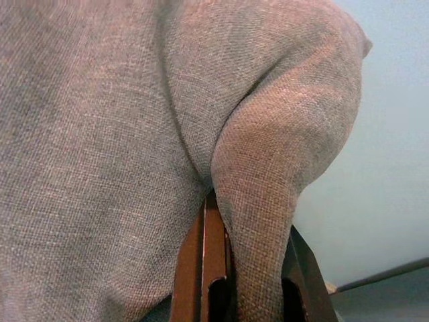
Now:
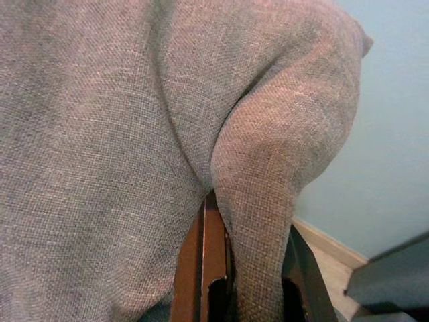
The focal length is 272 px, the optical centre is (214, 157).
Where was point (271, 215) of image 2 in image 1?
moved
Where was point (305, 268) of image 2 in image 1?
on the gripper
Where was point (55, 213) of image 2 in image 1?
moved
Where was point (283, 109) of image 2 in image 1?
moved
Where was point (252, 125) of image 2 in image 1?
moved
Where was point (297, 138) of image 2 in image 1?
moved
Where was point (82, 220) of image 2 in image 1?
moved
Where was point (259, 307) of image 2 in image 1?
on the gripper
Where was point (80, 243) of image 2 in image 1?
moved
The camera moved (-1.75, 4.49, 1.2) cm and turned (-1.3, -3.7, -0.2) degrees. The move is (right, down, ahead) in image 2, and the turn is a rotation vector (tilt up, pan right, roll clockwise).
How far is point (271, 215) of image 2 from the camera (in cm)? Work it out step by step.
Same point in image 1: it moved, so can't triangulate
Estimated depth ~ 6.6 cm
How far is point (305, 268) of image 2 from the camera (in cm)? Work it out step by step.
Same point in image 1: it moves with the camera, so can't triangulate
Estimated depth ~ 6.5 cm
